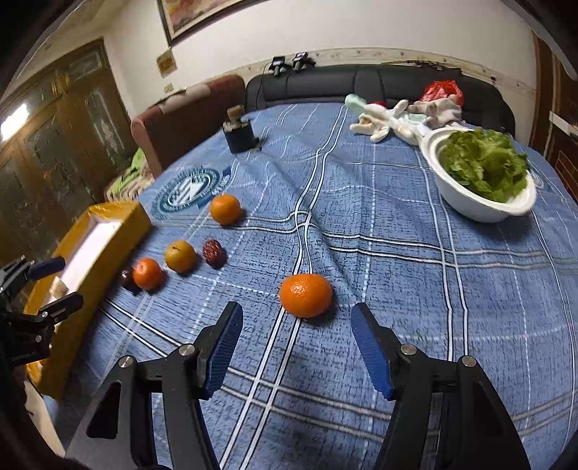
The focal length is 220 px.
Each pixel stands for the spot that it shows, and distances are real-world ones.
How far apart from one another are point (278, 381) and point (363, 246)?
13.2cm

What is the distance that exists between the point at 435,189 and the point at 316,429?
0.900 feet

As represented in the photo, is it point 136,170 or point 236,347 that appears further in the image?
point 136,170

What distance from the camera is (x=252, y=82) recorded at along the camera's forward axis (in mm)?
1278

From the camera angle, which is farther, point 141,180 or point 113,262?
point 141,180

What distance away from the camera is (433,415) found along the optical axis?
9.0 centimetres

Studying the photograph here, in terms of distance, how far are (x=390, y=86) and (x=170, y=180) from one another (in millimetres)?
1278

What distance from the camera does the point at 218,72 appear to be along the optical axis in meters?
1.447

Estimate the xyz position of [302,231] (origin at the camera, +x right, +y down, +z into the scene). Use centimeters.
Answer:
(0.7, -1.6, 19.9)

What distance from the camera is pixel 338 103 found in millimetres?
507

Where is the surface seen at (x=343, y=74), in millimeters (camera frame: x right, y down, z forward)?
(300, -1077, 1033)

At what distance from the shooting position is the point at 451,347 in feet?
0.388

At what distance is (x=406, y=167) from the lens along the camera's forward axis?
10.49 inches

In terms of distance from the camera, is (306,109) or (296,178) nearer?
(296,178)

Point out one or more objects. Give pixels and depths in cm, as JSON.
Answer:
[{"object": "cork", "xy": [235, 112], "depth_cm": 36.5}, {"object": "black sofa", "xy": [361, 87], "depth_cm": 101.7}]

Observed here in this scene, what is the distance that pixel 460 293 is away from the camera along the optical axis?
0.467ft

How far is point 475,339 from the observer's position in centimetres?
11.4

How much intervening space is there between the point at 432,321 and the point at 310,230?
12.7 centimetres
